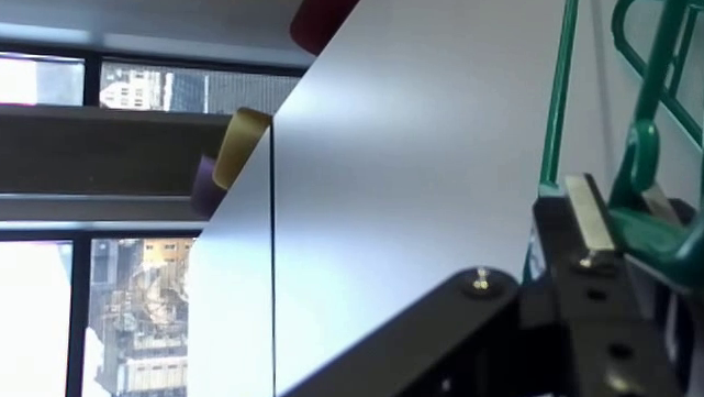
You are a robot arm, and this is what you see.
Looking through the camera, pixel 304,306 is about 1.20 m away.
Looking at pixel 62,185 and pixel 214,53, the camera sits closer to pixel 62,185.
From where the picture was taken, pixel 114,383 is about 3.24 m away.
Measured from the camera, the closer of pixel 607,156 and pixel 134,394 is pixel 607,156.
The z-distance from the camera to pixel 354,6 is 1.07 m.
